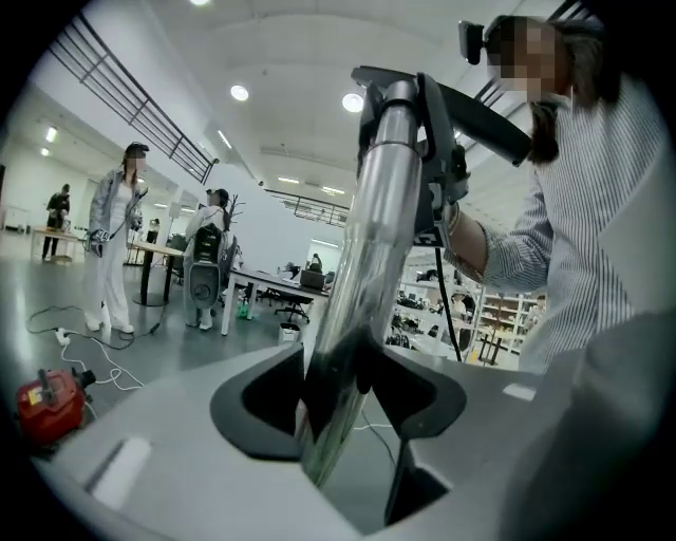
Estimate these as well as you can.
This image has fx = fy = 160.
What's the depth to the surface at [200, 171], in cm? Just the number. 383.2
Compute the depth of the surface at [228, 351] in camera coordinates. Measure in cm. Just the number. 127.5
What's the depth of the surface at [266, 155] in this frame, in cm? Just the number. 673.9
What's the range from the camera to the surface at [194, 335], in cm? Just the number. 126.8
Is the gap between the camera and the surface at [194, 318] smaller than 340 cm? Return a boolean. True
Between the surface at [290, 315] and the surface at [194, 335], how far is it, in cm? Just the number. 172.8
